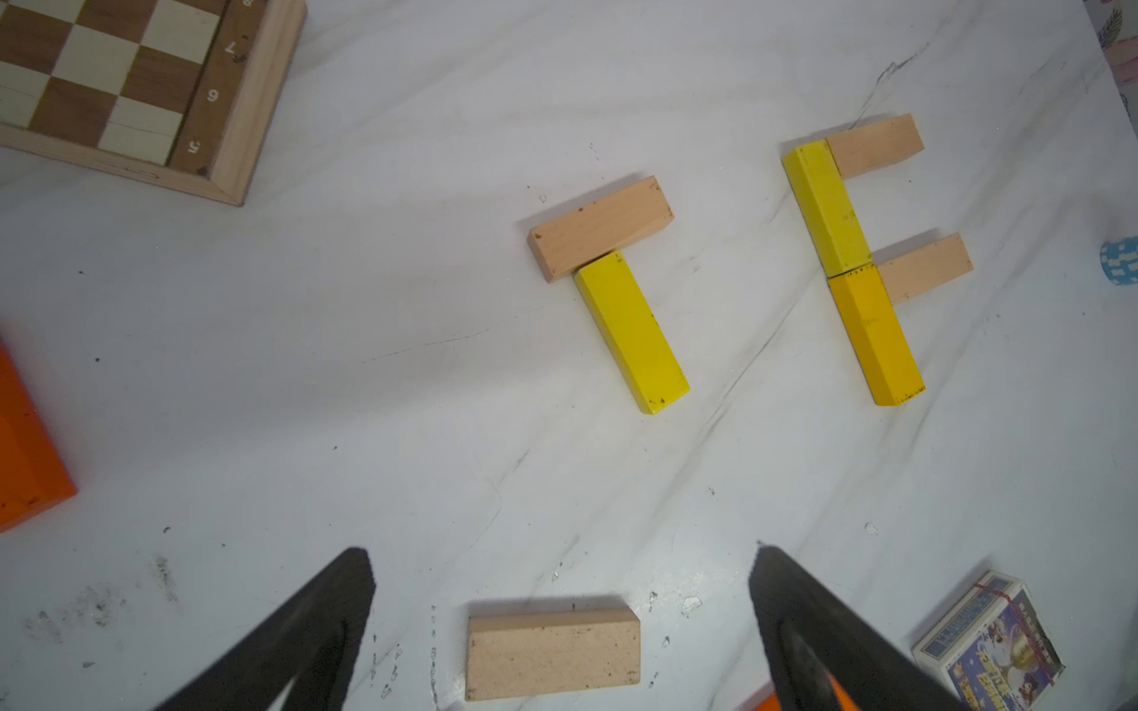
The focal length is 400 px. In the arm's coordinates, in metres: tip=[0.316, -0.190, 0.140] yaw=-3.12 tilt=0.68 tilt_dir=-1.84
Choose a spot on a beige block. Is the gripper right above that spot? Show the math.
Beige block: pixel (531, 655)
Going straight down, the gripper lands at: (512, 488)
Gap right in the image ≈ 0.009 m
Gap up in the image ≈ -0.073 m
Image right, in the arm's axes = (cos(yaw), sin(yaw)) = (cos(-3.12), sin(-3.12)) = (-1.000, -0.022)
Image up, in the arm's axes = (-sin(yaw), cos(yaw)) = (0.022, -1.000)
Move = gap right · image right + gap up · image up = 0.009 · (-1.000, -0.022) + (-0.073) · (0.022, -1.000) = (-0.011, 0.073) m
New position = tip + move = (0.316, -0.190) + (-0.011, 0.073) = (0.305, -0.117) m
Distance to move = √((-0.011)² + 0.073²) = 0.074 m
Lined up (within 0.02 m)? 0.074 ≥ 0.02, so no
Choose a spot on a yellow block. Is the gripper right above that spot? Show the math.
Yellow block: pixel (622, 314)
Going straight down, the gripper lands at: (512, 488)
Gap right in the image ≈ 0.060 m
Gap up in the image ≈ 0.090 m
Image right, in the arm's axes = (cos(yaw), sin(yaw)) = (cos(-3.12), sin(-3.12)) = (-1.000, -0.022)
Image up, in the arm's axes = (-sin(yaw), cos(yaw)) = (0.022, -1.000)
Move = gap right · image right + gap up · image up = 0.060 · (-1.000, -0.022) + 0.090 · (0.022, -1.000) = (-0.058, -0.091) m
New position = tip + move = (0.316, -0.190) + (-0.058, -0.091) = (0.258, -0.281) m
Distance to move = √((-0.058)² + (-0.091)²) = 0.108 m
Lined up (within 0.02 m)? 0.108 ≥ 0.02, so no
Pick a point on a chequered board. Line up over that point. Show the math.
Chequered board: pixel (101, 63)
Going straight down, the gripper lands at: (512, 488)
Gap right in the image ≈ -0.189 m
Gap up in the image ≈ 0.182 m
Image right, in the arm's axes = (cos(yaw), sin(yaw)) = (cos(-3.12), sin(-3.12)) = (-1.000, -0.022)
Image up, in the arm's axes = (-sin(yaw), cos(yaw)) = (0.022, -1.000)
Move = gap right · image right + gap up · image up = -0.189 · (-1.000, -0.022) + 0.182 · (0.022, -1.000) = (0.193, -0.178) m
New position = tip + move = (0.316, -0.190) + (0.193, -0.178) = (0.509, -0.368) m
Distance to move = √(0.193² + (-0.178)²) = 0.263 m
Lined up before the move (within 0.02 m)? 0.263 ≥ 0.02, so no
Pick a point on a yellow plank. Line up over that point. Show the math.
Yellow plank: pixel (812, 169)
Going straight down, the gripper lands at: (512, 488)
Gap right in the image ≈ 0.203 m
Gap up in the image ≈ 0.194 m
Image right, in the arm's axes = (cos(yaw), sin(yaw)) = (cos(-3.12), sin(-3.12)) = (-1.000, -0.022)
Image up, in the arm's axes = (-sin(yaw), cos(yaw)) = (0.022, -1.000)
Move = gap right · image right + gap up · image up = 0.203 · (-1.000, -0.022) + 0.194 · (0.022, -1.000) = (-0.199, -0.198) m
New position = tip + move = (0.316, -0.190) + (-0.199, -0.198) = (0.117, -0.388) m
Distance to move = √((-0.199)² + (-0.198)²) = 0.281 m
Lined up before the move (within 0.02 m)? 0.281 ≥ 0.02, so no
